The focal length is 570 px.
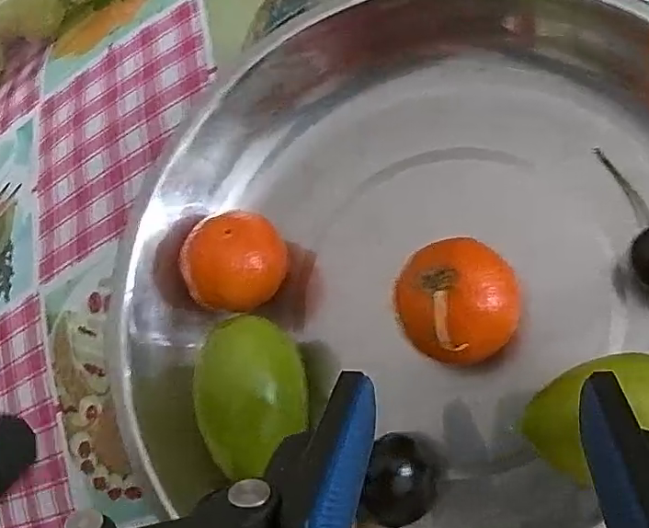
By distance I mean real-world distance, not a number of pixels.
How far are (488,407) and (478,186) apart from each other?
0.075 m

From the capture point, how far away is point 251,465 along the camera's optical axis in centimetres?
16.4

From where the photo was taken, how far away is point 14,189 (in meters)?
0.297

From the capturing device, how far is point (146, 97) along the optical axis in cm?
26.8

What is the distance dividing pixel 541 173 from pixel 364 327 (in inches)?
3.14

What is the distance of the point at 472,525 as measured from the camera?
0.509ft

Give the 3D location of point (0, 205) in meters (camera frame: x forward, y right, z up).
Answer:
(0.299, -0.199, 0.031)

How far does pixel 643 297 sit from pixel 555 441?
5.7cm

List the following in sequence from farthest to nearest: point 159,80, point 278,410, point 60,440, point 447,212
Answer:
1. point 159,80
2. point 60,440
3. point 447,212
4. point 278,410

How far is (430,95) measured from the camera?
0.201m

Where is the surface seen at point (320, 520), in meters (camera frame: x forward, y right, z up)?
(0.079, -0.002, -0.038)

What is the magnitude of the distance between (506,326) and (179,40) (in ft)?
0.725

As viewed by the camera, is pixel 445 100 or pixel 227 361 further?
pixel 445 100

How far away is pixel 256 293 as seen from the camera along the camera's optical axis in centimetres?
18.6

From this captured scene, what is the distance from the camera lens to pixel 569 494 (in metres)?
0.146

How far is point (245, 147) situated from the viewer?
0.212 metres

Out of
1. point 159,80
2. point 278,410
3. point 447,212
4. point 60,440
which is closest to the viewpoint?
point 278,410

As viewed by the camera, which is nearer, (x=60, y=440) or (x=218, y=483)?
(x=218, y=483)

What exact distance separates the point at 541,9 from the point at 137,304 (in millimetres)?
175

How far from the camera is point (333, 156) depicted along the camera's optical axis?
0.692 feet

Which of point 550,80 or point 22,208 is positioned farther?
point 22,208

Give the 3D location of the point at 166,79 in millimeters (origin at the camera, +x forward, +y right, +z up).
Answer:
(266, -83, 89)

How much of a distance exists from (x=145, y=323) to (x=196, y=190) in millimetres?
52
